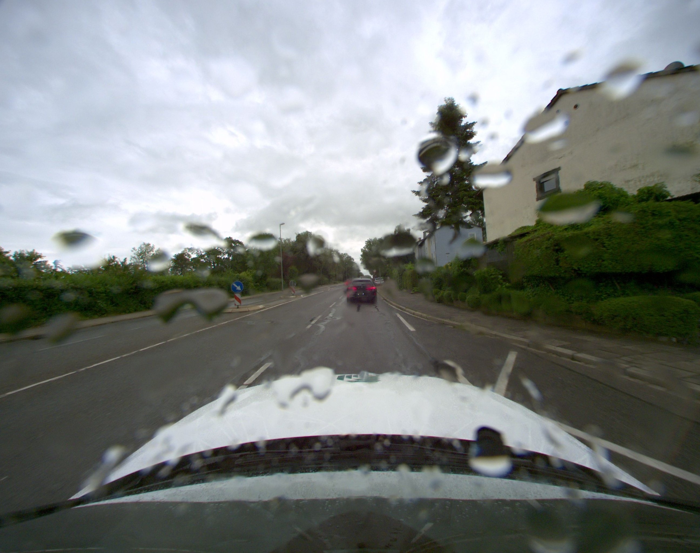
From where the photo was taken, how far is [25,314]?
34.8 feet

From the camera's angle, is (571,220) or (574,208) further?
(574,208)

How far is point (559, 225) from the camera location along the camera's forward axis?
24.1 ft

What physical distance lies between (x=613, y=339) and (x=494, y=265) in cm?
559

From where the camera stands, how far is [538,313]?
25.1 ft

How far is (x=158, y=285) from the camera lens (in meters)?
17.3

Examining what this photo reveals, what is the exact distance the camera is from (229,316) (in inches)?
437

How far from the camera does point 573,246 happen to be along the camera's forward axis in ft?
21.6

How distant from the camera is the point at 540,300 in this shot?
299 inches

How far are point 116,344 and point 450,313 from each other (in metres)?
10.1

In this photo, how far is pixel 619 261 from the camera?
5802 mm

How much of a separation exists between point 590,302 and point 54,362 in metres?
12.3

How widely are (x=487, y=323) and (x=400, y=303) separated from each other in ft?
21.4

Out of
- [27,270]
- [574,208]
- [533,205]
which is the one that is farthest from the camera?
[27,270]

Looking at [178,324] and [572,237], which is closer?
[572,237]

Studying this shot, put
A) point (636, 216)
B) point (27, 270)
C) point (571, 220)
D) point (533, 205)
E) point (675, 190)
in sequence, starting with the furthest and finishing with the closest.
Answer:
point (27, 270)
point (533, 205)
point (675, 190)
point (571, 220)
point (636, 216)

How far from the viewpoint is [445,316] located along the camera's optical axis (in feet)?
29.4

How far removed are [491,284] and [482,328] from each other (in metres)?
3.37

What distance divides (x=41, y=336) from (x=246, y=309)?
6.82m

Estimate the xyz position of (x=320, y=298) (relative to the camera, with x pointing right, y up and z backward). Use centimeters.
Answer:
(-264, -177, -2007)

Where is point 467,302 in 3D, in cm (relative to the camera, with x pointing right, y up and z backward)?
(435, -106, -1010)

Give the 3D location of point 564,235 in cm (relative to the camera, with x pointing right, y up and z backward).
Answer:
(546, 101, -684)

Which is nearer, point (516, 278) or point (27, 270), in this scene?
point (516, 278)
